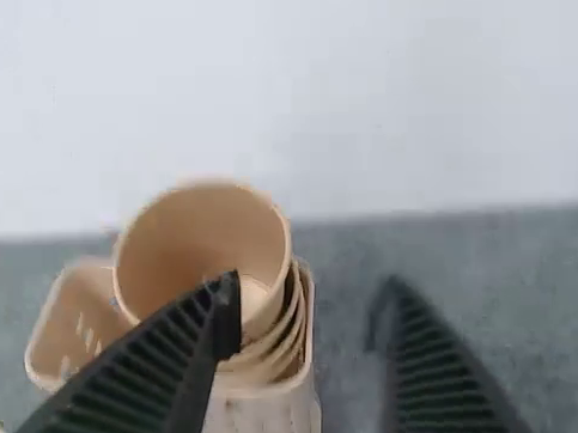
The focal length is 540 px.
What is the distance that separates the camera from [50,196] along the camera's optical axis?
20.36 inches

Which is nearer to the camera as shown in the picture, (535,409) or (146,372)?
(146,372)

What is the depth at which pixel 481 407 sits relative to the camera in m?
0.09

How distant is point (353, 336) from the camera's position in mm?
434

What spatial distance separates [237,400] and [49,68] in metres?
0.30

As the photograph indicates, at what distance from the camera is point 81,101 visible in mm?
434

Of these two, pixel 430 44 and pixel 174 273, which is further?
pixel 430 44

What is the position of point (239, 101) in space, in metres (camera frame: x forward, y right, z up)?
(0.430, -0.039, 0.093)

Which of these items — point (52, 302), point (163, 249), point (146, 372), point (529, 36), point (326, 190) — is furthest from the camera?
point (326, 190)

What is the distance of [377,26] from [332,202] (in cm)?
18.2

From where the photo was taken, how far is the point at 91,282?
1.054ft

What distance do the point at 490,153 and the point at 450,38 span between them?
12.3 centimetres

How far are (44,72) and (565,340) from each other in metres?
0.45

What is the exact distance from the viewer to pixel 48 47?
0.40 metres

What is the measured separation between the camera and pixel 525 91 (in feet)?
1.36

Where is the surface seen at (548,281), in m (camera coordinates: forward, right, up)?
(0.451, 0.214, -0.053)

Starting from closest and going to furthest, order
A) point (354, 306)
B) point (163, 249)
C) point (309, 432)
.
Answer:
point (163, 249)
point (309, 432)
point (354, 306)

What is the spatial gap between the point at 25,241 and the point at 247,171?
0.24 m

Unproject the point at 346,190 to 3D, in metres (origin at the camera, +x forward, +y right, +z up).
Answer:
(0.499, 0.053, 0.024)

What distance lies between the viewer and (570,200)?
1.644 ft

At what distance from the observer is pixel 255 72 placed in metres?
0.41

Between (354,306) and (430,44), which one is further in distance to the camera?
(354,306)

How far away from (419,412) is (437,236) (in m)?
0.42
